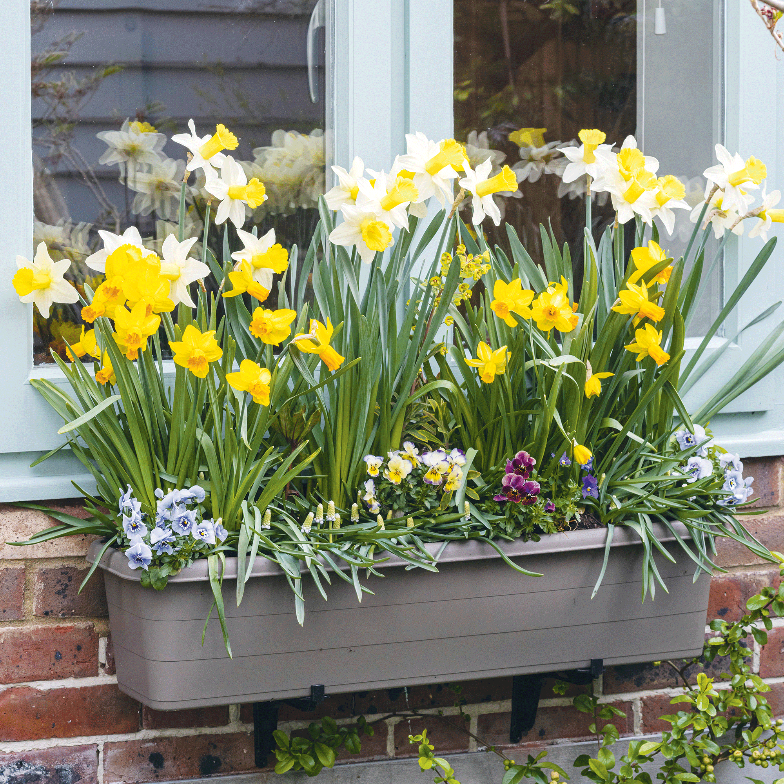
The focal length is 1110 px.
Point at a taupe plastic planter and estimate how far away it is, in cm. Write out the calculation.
Location: (403, 623)
Endpoints: (116, 646), (704, 599)
Size in pixels = √((704 - 116)² + (646 - 599)²) = 590 px
Physical size ≈ 71.1 cm
Depth = focal length × physical size / size in pixels = 1110 × 71.1 / 590 = 133.8 cm
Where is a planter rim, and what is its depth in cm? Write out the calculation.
Location: (448, 550)
Endpoints: (91, 559), (688, 536)
Size in pixels = √((688 - 91)² + (559 - 536)²) = 597 px
Physical size ≈ 71.9 cm
Depth = focal length × physical size / size in pixels = 1110 × 71.9 / 597 = 133.7 cm
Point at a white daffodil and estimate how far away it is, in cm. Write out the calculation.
Location: (432, 164)
Endpoints: (417, 131), (450, 200)
Size in pixels = √((450 - 417)² + (200 - 131)²) = 76 px
Physical size ≈ 9.0 cm
Depth = focal length × physical size / size in pixels = 1110 × 9.0 / 76 = 131.4 cm
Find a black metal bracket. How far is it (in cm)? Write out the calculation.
Location: (534, 692)
Endpoints: (509, 722), (600, 658)
Size in pixels = √((600 - 509)² + (722 - 658)²) = 111 px
Physical size ≈ 15.2 cm
Depth = focal length × physical size / size in pixels = 1110 × 15.2 / 111 = 152.0 cm
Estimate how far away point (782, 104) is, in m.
1.613
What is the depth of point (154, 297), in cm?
121.3
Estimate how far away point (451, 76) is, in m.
1.501
